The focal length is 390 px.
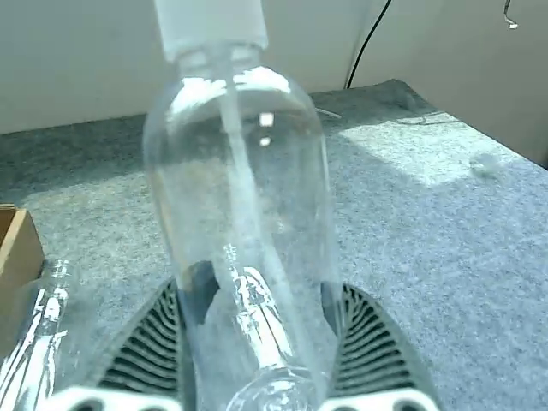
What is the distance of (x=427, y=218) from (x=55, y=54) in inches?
14.30

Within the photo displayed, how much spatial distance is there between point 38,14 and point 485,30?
1.913ft

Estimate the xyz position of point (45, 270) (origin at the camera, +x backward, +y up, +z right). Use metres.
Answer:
(-0.247, -0.041, -0.151)

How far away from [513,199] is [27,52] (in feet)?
1.489

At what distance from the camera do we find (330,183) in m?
0.346

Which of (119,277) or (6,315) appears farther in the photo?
(119,277)

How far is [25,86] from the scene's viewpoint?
36.0 cm

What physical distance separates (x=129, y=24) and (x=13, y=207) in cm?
22.4

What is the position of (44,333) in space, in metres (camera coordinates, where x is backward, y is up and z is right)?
(-0.211, -0.070, -0.130)

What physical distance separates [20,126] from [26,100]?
28 millimetres

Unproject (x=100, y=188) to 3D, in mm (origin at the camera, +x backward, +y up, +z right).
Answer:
(-316, 14, -149)

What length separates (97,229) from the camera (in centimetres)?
28.0

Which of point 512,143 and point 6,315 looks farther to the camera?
point 512,143

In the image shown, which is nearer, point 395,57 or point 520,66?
point 395,57

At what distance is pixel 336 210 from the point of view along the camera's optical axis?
316mm

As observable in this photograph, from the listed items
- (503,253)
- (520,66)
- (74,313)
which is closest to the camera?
(74,313)

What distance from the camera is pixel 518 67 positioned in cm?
66.8

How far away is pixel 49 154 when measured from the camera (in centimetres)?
35.0

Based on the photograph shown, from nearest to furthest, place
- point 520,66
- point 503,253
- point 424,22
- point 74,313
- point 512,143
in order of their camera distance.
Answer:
1. point 74,313
2. point 503,253
3. point 424,22
4. point 520,66
5. point 512,143

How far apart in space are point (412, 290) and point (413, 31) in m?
0.409

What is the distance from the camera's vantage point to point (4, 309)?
0.198m

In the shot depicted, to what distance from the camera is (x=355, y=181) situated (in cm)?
35.2

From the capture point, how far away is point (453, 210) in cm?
32.7
